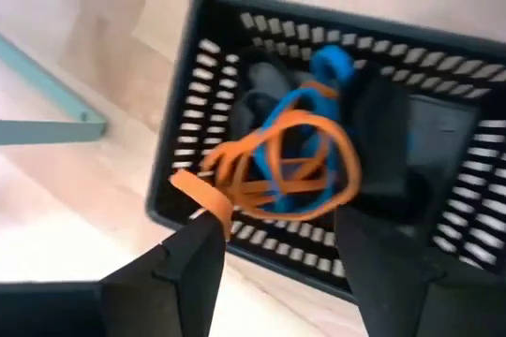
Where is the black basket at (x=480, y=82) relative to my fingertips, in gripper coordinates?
The gripper should go 8.6 centimetres to the right, 4.4 centimetres up and 3.9 centimetres forward.
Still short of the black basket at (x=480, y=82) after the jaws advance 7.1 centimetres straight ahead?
No
